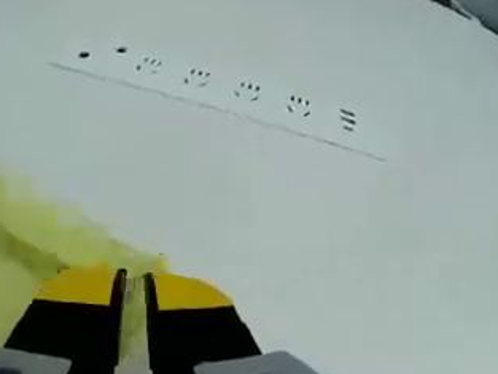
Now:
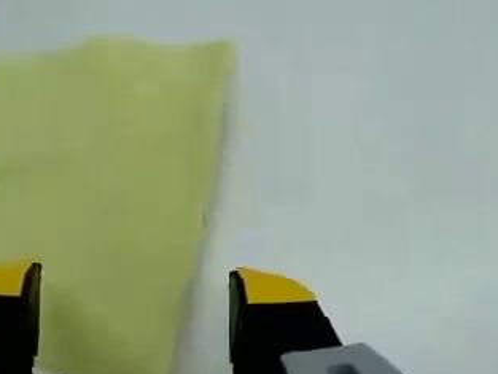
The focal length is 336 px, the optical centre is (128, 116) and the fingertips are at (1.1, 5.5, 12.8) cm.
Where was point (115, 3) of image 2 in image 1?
[69, 98]
